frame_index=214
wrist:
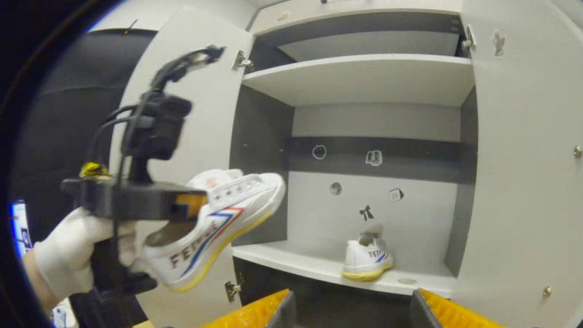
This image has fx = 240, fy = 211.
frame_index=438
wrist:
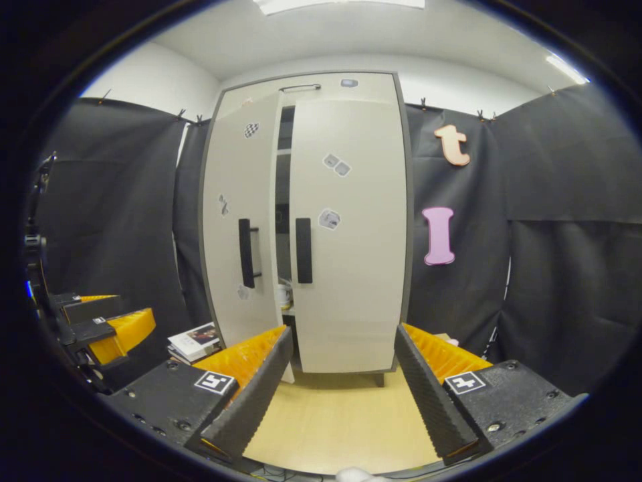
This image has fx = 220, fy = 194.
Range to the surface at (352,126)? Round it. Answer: Approximately 40 cm
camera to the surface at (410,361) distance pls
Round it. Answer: Approximately 10 cm
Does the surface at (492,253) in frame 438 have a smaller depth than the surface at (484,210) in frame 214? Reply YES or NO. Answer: NO
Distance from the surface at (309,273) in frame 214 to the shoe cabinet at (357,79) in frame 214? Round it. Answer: Approximately 46 cm
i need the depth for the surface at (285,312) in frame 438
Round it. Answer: Approximately 52 cm
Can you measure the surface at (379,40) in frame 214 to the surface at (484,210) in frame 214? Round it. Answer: Approximately 52 cm
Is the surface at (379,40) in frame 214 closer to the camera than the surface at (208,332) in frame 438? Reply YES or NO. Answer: YES
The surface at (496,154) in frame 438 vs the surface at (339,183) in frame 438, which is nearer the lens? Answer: The surface at (339,183) in frame 438
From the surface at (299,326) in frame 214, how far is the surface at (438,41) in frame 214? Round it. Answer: Approximately 87 cm
